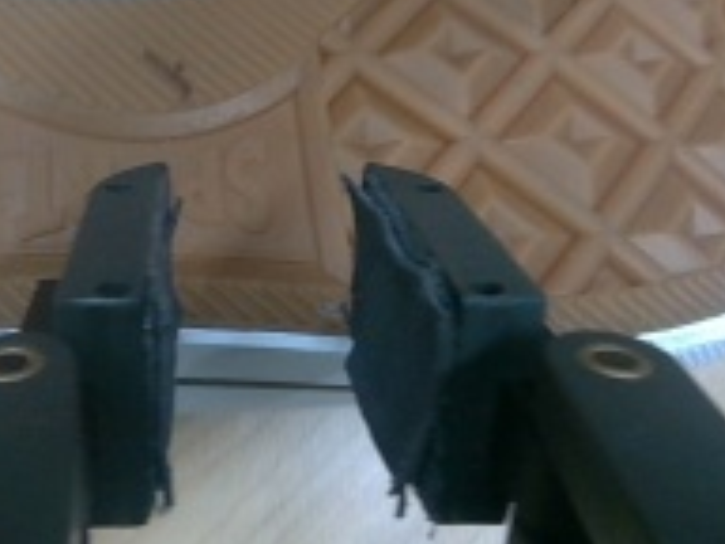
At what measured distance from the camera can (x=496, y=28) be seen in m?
0.172

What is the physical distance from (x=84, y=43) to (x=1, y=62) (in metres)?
0.016

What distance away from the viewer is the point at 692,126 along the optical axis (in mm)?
175

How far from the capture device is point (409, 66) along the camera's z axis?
0.544ft

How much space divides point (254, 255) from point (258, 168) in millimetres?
20

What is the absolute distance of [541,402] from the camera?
81 millimetres

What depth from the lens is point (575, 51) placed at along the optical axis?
0.175 metres

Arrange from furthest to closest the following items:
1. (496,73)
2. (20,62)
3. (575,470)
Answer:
(496,73)
(20,62)
(575,470)

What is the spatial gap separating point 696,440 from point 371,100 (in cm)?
10.5

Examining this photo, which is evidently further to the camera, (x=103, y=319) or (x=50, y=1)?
(x=50, y=1)

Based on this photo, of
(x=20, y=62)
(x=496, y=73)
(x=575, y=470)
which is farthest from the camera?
(x=496, y=73)

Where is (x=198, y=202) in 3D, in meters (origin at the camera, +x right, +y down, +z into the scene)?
(-0.030, -0.013, 0.146)

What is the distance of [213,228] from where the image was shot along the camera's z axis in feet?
0.468

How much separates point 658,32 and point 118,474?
14.8 centimetres

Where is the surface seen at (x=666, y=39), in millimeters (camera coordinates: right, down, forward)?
(61, -48, 181)

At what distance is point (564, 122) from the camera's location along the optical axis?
170 millimetres

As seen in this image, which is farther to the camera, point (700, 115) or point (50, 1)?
point (700, 115)

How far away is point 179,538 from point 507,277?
4.45 inches

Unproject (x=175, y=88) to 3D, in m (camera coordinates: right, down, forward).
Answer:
(-0.036, -0.036, 0.155)

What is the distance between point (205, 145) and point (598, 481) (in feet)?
0.341

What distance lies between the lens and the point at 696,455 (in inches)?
2.80

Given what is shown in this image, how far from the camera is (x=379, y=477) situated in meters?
0.184

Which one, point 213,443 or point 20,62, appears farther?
point 213,443
